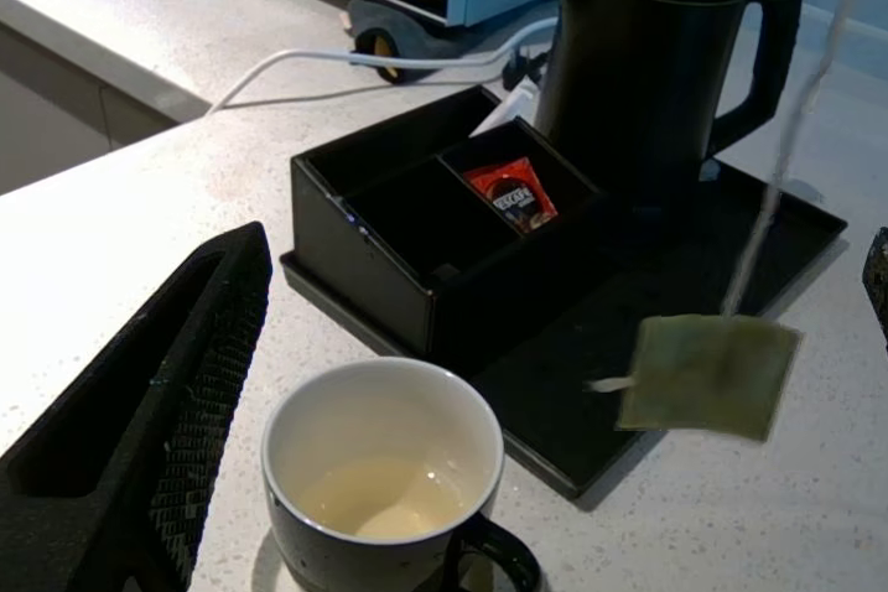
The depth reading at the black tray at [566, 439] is 438 millimeters.
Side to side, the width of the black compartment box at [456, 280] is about 167 millimeters.
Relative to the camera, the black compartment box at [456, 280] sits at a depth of 435 millimeters.
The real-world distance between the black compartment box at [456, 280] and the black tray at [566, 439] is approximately 105 millimeters.
